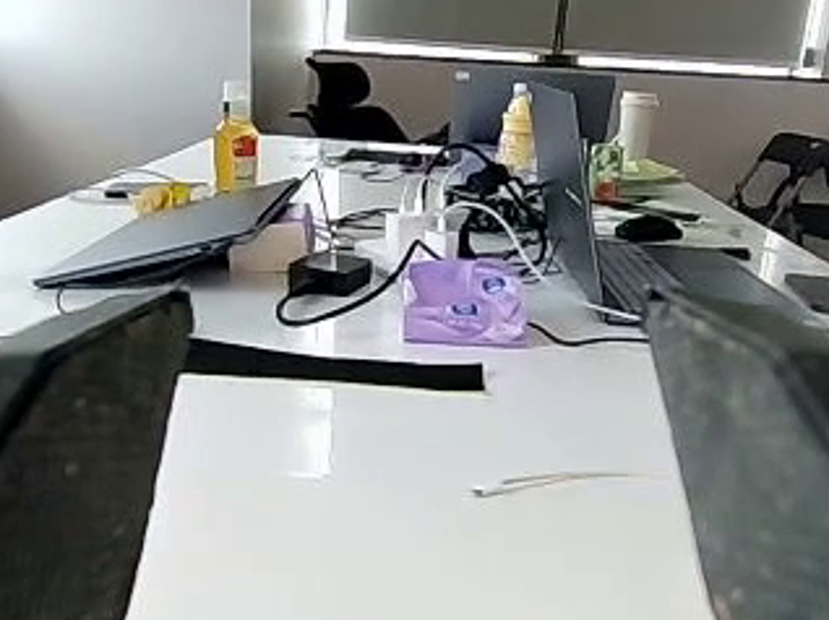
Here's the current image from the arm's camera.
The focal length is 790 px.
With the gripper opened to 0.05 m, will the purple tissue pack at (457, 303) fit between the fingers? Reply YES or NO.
NO

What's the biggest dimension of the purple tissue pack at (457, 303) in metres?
0.113 m

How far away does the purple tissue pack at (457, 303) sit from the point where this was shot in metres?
0.748 m

